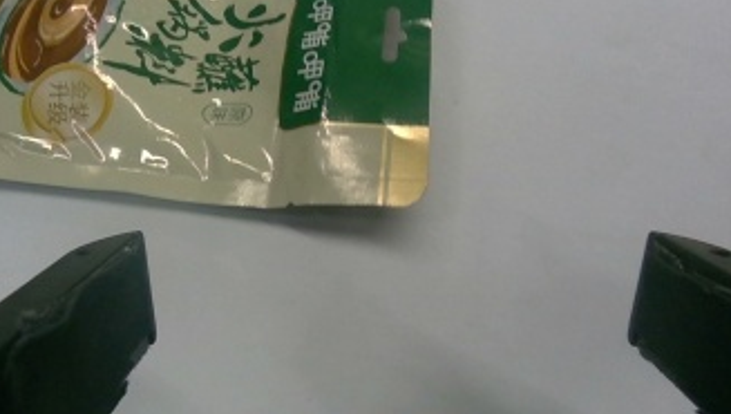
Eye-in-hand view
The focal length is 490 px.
Nearer to camera: the spot at pixel (x=624, y=25), or the spot at pixel (x=347, y=220)? -> It's the spot at pixel (x=347, y=220).
How far apart are the spot at pixel (x=698, y=146) and the pouch at (x=200, y=74) in real space, point to point? No need to be exact. -> Close to 0.19 m.
What's the z-distance of the spot at pixel (x=81, y=151) from the camera? No need to be exact. -> Depth: 0.16 m.
